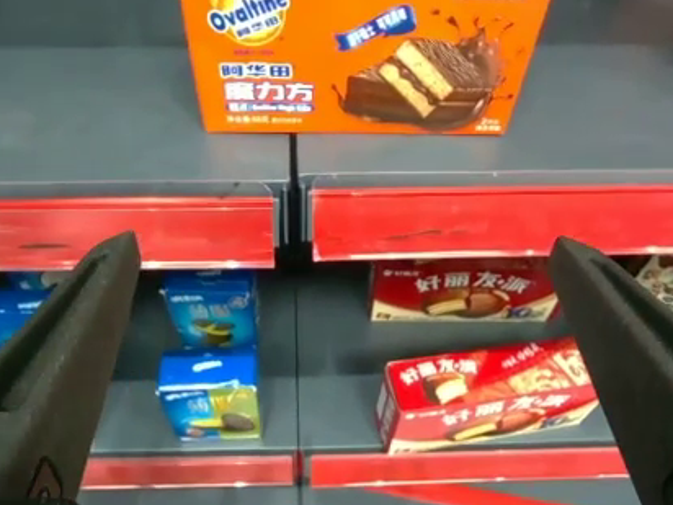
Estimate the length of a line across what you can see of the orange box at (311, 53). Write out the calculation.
Real size ≈ 17.7 cm
Opposite edges: (190, 53), (531, 53)
Size in pixels = 531 - 190 = 341 px
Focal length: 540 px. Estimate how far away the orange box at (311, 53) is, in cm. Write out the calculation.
Depth = focal length * real size / size in pixels = 540 * 17.7 / 341 = 28.0 cm
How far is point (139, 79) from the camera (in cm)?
34.1
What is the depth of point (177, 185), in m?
0.293
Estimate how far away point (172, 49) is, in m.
0.359
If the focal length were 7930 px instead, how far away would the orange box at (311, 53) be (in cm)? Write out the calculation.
Depth = focal length * real size / size in pixels = 7930 * 17.7 / 341 = 411.6 cm
